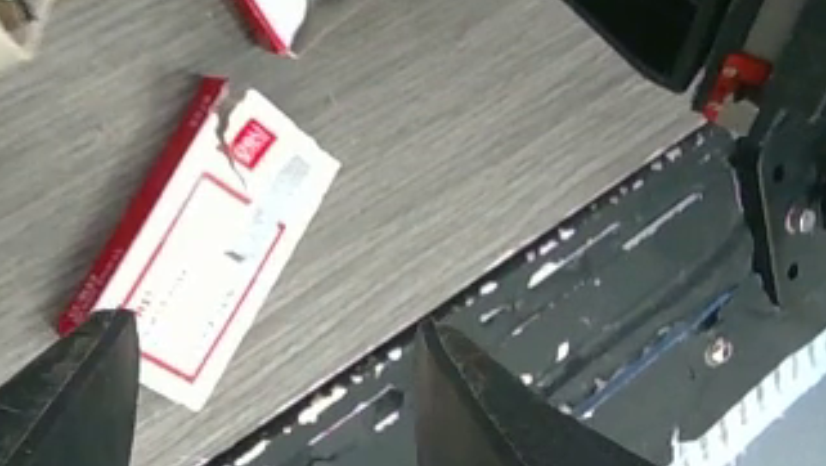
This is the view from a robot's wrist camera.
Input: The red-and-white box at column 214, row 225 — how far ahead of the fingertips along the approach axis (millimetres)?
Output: 61mm.
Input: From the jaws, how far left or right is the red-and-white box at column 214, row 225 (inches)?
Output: Left by 0.6in.
